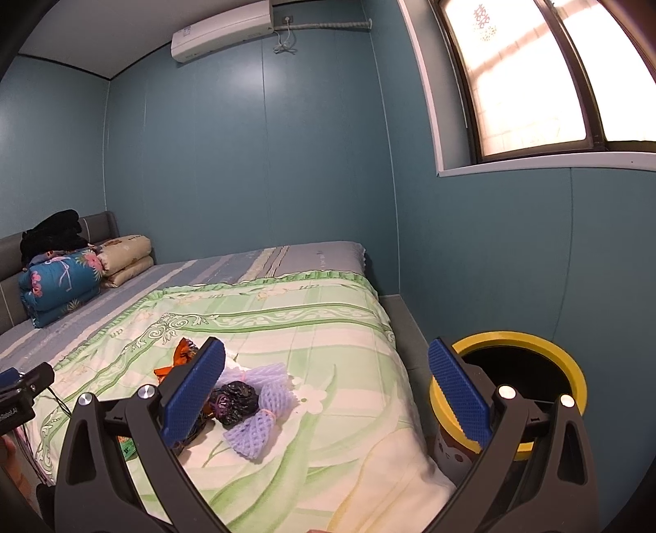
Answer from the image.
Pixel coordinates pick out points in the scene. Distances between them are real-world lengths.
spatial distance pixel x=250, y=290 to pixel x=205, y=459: 0.654 meters.
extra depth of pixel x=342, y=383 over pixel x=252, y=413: 0.060 meters.
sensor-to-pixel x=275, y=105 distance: 1.550 meters.
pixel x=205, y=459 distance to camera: 0.235 meters.
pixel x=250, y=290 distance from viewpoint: 0.856 meters.
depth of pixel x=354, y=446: 0.257 meters.
